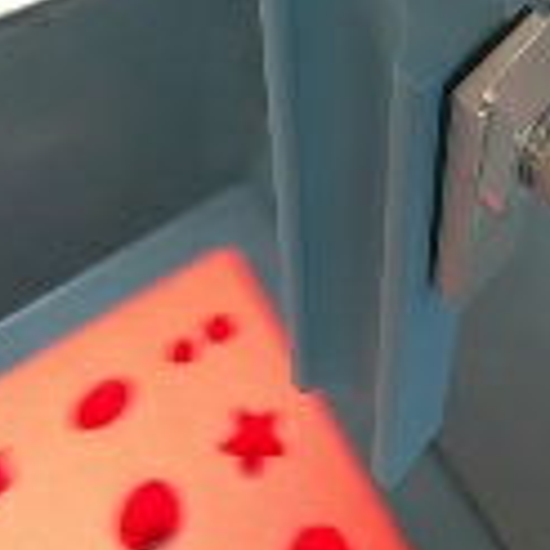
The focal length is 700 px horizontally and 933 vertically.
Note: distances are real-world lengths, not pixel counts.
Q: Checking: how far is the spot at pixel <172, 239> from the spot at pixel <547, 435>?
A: 314 millimeters
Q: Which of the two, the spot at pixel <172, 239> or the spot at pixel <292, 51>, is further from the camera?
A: the spot at pixel <172, 239>
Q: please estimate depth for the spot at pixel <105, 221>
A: 550 millimeters
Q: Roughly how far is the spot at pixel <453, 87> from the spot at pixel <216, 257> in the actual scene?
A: 382 millimeters
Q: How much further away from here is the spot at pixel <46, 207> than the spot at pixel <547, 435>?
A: 134 millimeters
